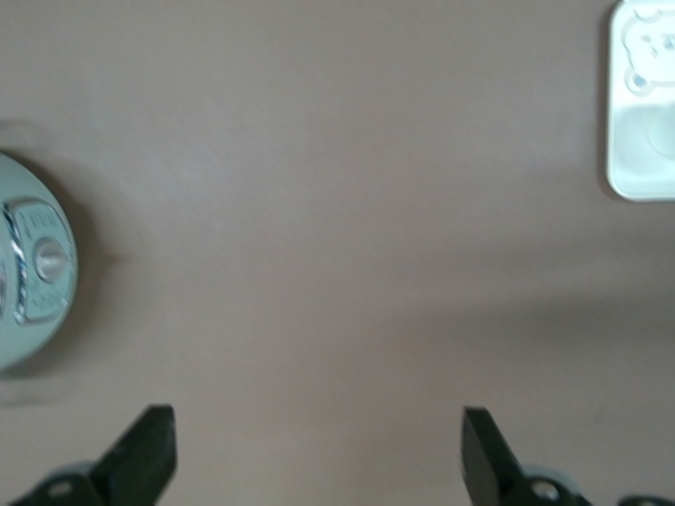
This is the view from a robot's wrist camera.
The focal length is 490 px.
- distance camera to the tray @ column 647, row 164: 534 mm
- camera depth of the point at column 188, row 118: 540 mm
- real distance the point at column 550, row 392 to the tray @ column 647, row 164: 282 mm
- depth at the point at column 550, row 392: 564 mm
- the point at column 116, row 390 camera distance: 573 mm
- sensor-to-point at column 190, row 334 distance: 565 mm
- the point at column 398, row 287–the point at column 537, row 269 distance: 159 mm
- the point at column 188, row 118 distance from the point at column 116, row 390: 324 mm
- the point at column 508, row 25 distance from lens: 525 mm
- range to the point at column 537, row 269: 550 mm
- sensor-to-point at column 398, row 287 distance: 555 mm
